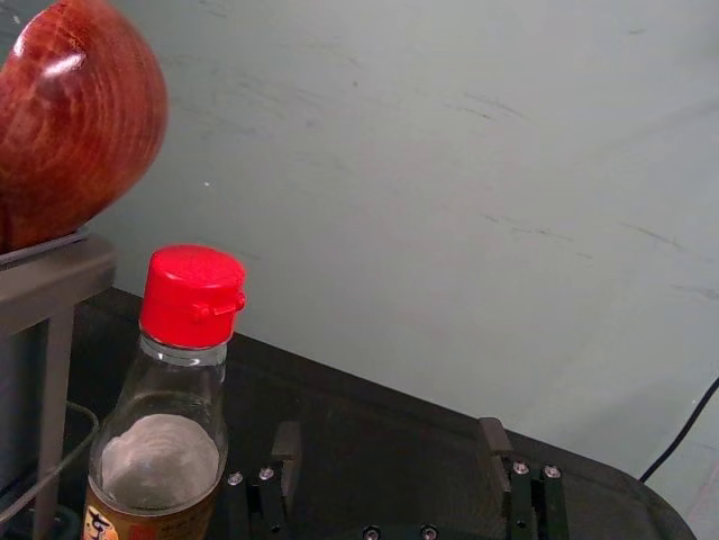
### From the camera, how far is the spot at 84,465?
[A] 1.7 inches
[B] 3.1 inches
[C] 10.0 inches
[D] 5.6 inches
C

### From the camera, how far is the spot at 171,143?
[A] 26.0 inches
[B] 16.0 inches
A

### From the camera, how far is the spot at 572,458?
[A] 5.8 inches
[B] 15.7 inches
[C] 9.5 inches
B

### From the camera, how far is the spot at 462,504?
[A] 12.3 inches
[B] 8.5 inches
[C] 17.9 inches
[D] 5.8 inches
A

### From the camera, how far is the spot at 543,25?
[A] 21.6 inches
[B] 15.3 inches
A

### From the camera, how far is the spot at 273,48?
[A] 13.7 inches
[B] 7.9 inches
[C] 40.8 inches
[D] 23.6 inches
D

